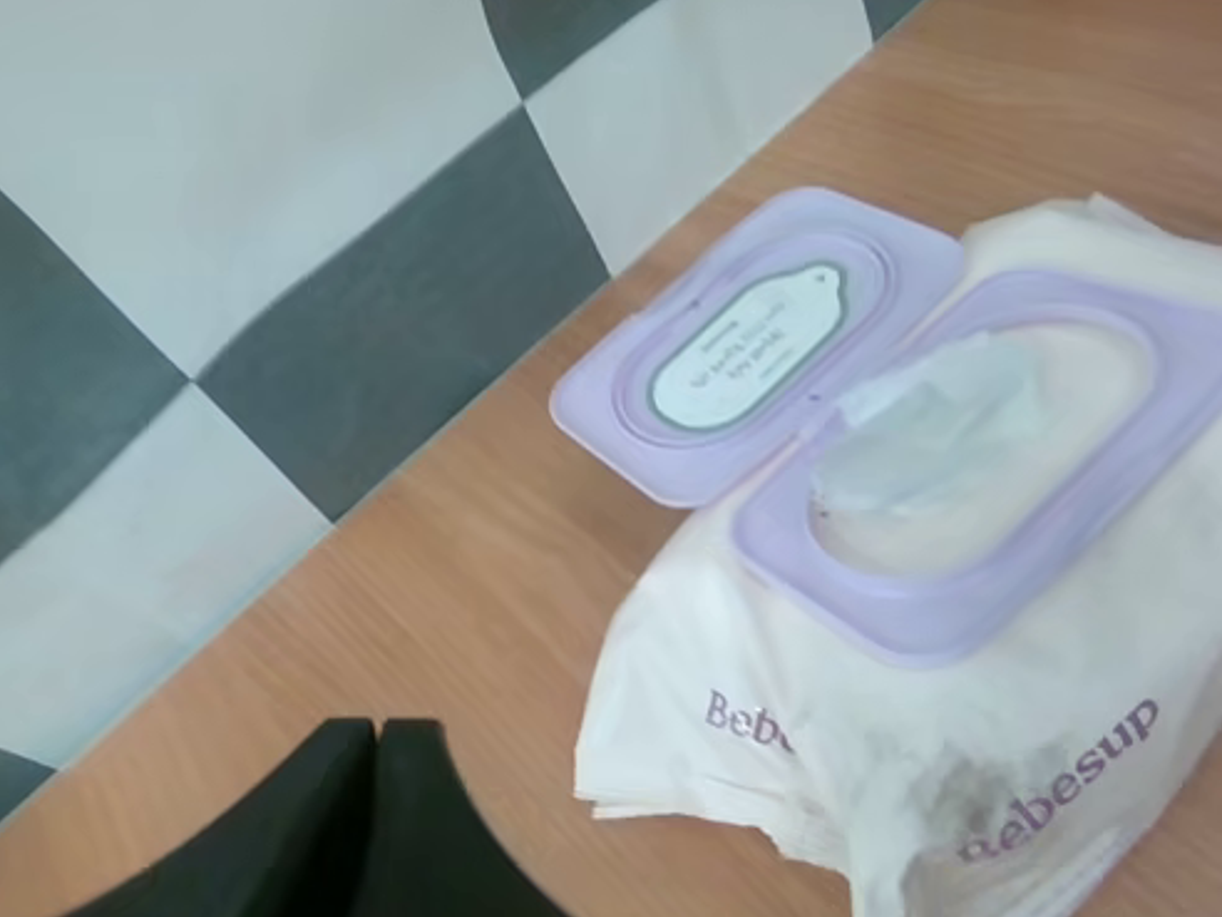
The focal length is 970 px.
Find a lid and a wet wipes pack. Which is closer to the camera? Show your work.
Lid: pixel (801, 299), depth ≈ 27.9 cm
Wet wipes pack: pixel (940, 639), depth ≈ 20.4 cm
Compare the depths: 20.4 < 27.9
Answer: wet wipes pack
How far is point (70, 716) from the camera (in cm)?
37.9
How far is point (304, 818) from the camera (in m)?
0.09
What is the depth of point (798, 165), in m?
0.40
